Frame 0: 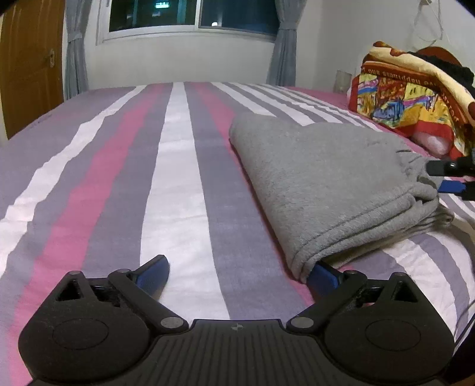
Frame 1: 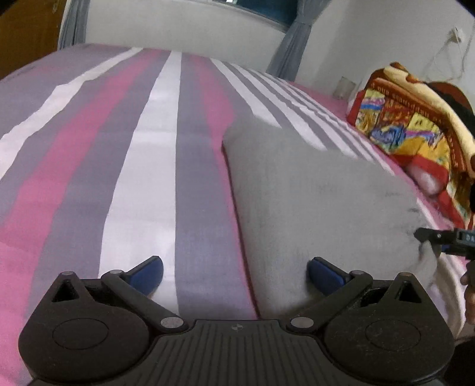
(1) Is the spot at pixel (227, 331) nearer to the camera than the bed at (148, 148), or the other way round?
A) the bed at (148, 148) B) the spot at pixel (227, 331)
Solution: B
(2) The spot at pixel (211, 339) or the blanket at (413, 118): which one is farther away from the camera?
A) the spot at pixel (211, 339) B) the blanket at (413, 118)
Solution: B
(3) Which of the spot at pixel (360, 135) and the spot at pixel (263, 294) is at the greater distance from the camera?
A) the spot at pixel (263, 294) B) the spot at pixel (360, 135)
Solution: B
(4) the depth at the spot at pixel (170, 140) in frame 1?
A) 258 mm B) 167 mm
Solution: A
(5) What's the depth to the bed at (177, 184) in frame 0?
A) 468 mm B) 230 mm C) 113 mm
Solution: B
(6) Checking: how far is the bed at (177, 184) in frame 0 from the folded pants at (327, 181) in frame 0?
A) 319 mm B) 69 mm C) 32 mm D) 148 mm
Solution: D
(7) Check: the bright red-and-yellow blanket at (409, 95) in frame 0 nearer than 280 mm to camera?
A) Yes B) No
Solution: B
